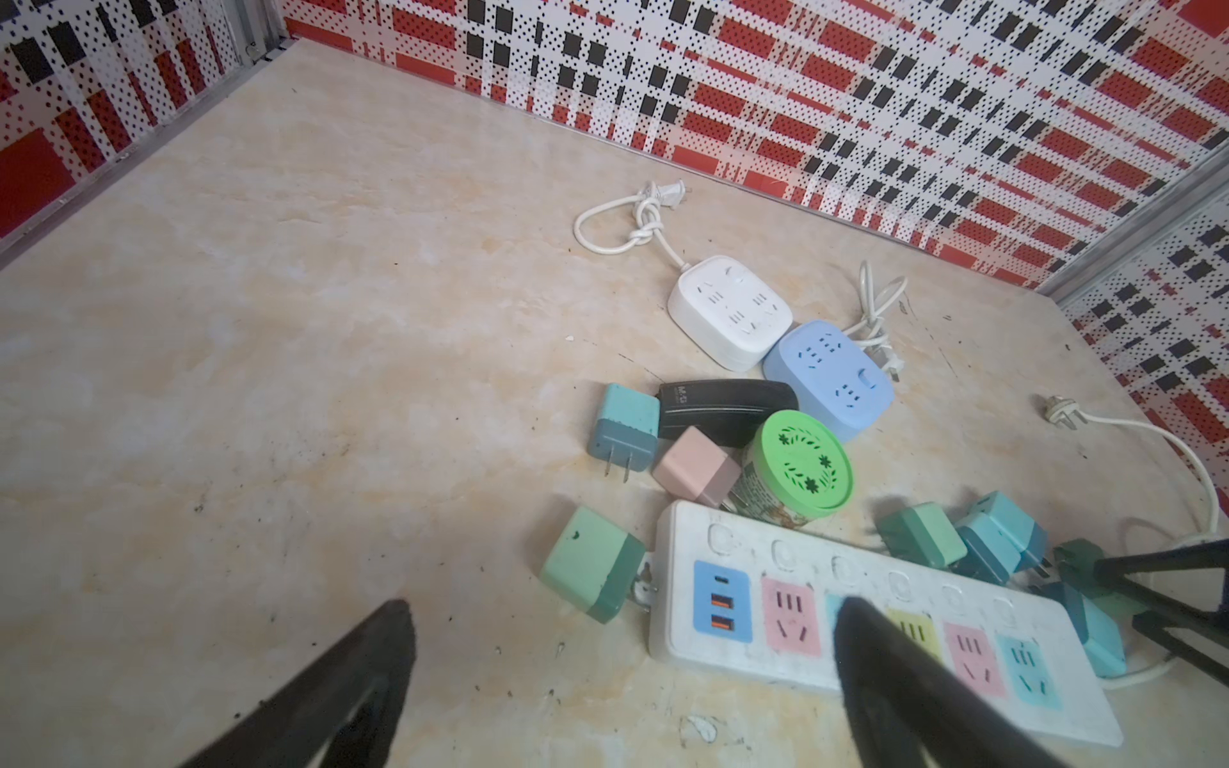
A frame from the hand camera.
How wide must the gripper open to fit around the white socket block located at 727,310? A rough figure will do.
10 cm.
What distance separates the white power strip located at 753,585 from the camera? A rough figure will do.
24 cm.
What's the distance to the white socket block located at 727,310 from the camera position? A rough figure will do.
38 cm.
